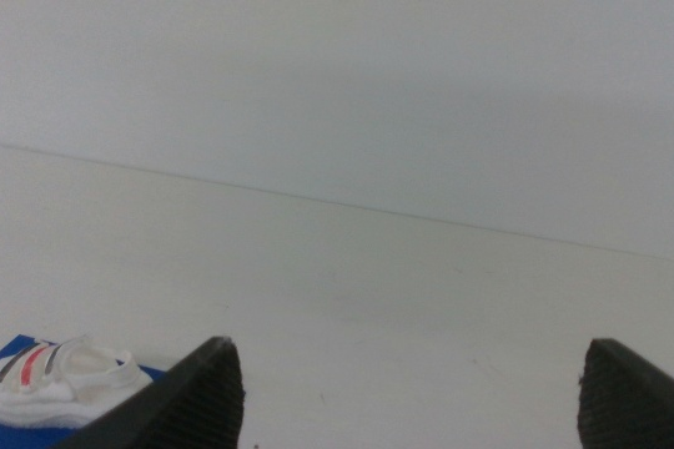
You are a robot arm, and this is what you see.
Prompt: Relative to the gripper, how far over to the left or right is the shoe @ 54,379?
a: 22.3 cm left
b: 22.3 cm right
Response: a

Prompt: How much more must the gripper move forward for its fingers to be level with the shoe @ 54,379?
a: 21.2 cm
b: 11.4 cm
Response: a

